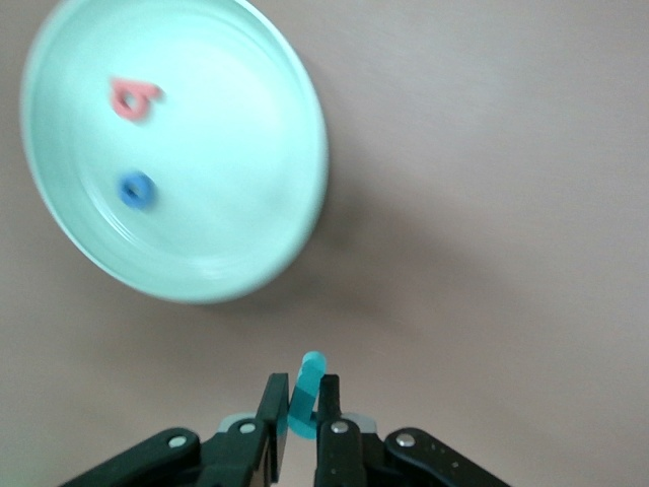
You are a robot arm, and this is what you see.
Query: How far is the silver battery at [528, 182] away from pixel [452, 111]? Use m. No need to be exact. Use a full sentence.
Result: This photo doesn't show any silver battery.
